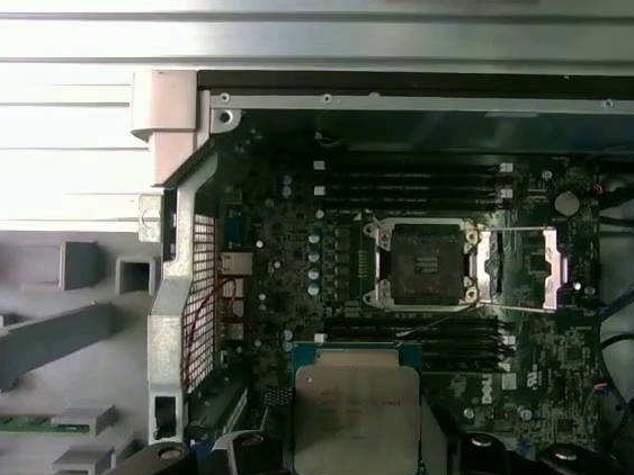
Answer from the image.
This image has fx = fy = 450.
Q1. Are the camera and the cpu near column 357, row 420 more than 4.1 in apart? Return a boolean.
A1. True

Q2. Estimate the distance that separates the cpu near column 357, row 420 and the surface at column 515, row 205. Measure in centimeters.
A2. roughly 27 cm

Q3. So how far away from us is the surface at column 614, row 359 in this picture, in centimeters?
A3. Somewhere near 37 cm.

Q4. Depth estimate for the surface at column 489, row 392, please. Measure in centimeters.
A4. The surface at column 489, row 392 sits about 36 cm away.

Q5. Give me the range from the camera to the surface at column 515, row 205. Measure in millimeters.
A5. 359 mm, roughly.

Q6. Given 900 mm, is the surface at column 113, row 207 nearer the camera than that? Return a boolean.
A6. True

